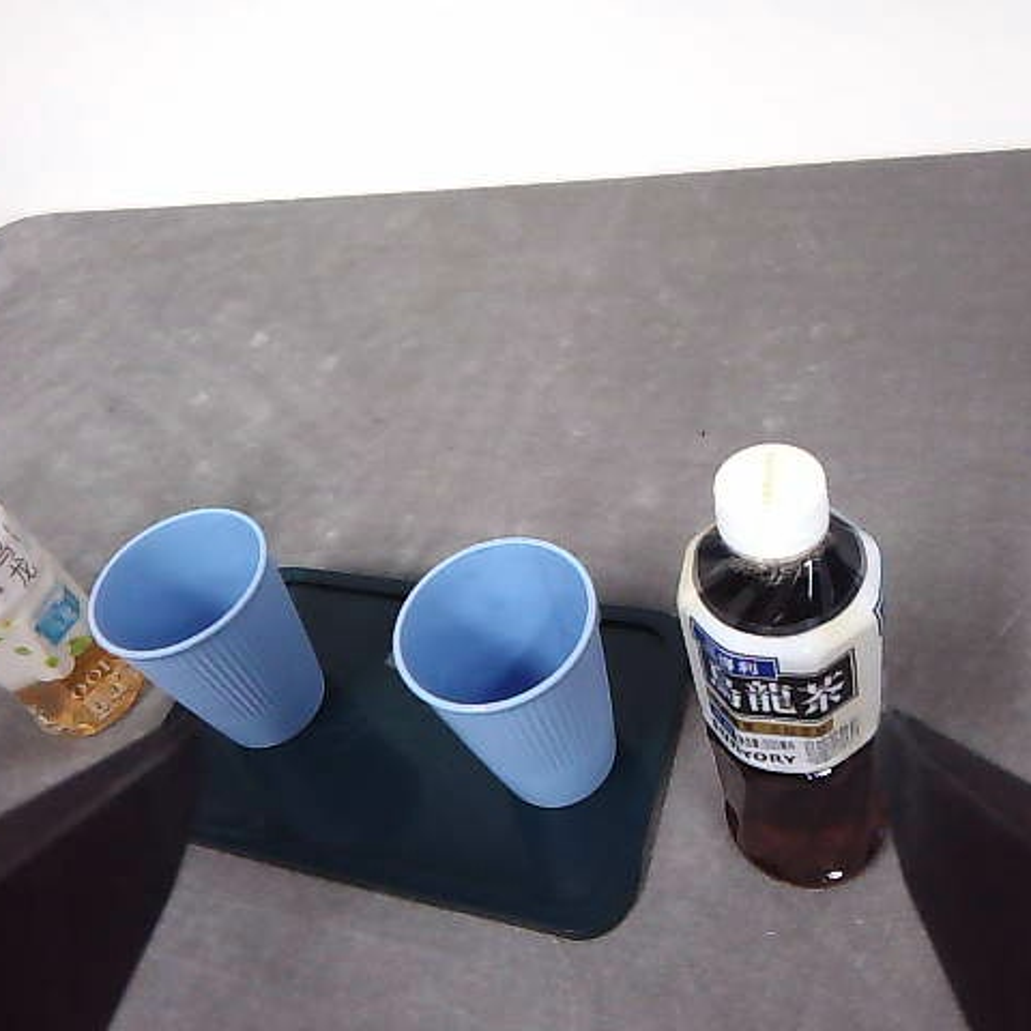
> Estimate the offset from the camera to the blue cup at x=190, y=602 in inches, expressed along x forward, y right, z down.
18.6, -6.7, 1.7
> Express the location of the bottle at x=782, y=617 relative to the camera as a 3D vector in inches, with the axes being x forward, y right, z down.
10.7, 2.7, 1.2
